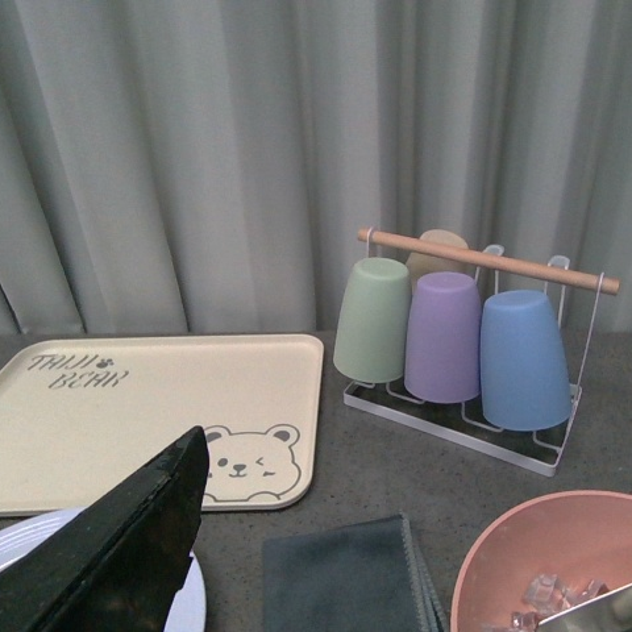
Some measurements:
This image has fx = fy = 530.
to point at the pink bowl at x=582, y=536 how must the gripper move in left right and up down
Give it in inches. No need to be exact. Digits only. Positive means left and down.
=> (-5, +9)
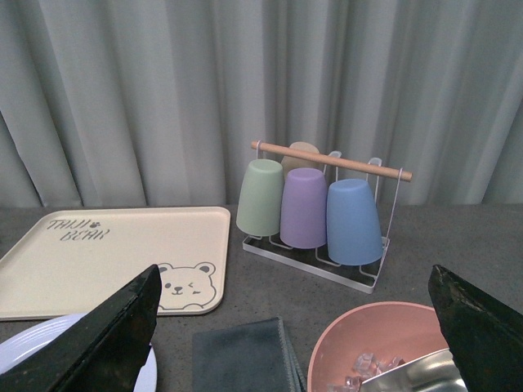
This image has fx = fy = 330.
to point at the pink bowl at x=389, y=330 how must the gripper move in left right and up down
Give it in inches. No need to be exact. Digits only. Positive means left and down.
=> (-5, +9)
